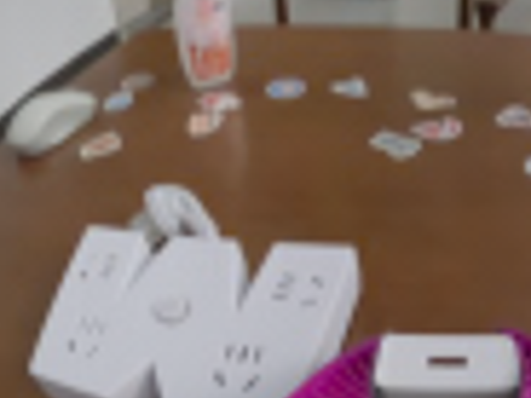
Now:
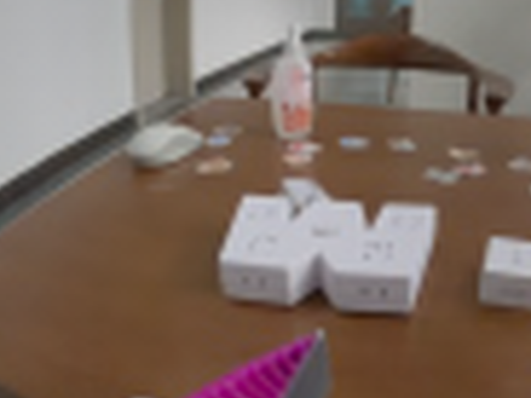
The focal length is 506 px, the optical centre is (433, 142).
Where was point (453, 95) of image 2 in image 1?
out of view
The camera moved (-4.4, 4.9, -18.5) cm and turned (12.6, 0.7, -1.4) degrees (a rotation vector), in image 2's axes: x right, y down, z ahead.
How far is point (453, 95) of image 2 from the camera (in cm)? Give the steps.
In image 1: out of view, so can't triangulate
Depth ≈ 187.6 cm
